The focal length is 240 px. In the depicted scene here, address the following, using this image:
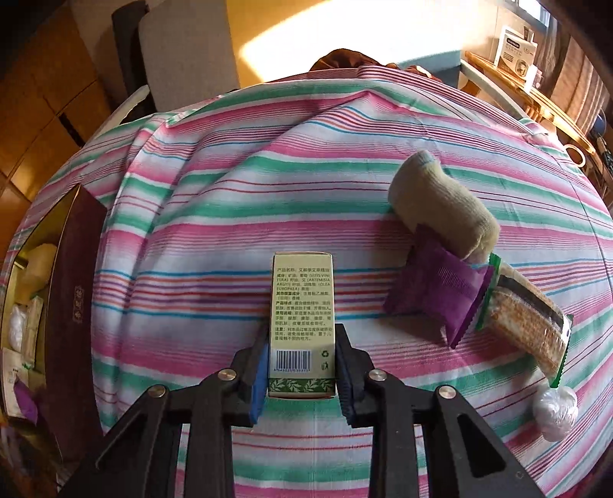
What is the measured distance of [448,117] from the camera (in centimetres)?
22.4

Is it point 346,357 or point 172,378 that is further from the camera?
point 172,378

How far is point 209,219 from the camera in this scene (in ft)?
0.557

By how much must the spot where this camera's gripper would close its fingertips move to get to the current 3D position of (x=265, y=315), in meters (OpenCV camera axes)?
(-0.023, -0.007, 0.012)

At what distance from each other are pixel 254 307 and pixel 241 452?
0.093m

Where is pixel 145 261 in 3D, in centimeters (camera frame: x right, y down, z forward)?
(-12.6, -0.5, 15.9)

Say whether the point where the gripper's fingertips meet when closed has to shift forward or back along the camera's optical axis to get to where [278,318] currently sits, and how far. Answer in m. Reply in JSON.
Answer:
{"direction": "back", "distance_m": 0.023}

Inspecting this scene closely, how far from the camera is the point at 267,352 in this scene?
9.9 centimetres

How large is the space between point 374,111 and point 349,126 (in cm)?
4.7

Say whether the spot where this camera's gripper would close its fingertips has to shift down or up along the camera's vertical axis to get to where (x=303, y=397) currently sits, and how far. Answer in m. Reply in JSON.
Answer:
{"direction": "down", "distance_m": 0.021}

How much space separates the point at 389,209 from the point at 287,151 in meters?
0.101

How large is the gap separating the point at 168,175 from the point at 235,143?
0.275ft

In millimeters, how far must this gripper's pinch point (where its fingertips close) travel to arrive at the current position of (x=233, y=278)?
59

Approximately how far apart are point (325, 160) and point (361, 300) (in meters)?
0.128

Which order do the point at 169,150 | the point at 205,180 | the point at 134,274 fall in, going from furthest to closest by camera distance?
the point at 169,150 > the point at 205,180 > the point at 134,274

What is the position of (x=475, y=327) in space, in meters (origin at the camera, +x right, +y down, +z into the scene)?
(0.114, 0.039, 0.119)

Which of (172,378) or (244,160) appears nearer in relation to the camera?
(172,378)

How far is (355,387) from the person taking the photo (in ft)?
0.247

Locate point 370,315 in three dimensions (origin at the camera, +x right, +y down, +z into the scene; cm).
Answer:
(4.2, 2.9, 13.8)

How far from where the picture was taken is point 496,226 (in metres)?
0.100

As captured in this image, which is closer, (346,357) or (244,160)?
(346,357)

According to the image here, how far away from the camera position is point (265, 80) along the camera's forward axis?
595mm

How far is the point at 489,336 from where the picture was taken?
121 millimetres

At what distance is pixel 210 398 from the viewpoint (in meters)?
0.064

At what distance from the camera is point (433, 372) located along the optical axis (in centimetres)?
11.8

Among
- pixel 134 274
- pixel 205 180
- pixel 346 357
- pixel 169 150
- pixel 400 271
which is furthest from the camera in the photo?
pixel 169 150

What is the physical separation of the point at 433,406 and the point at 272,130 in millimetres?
262
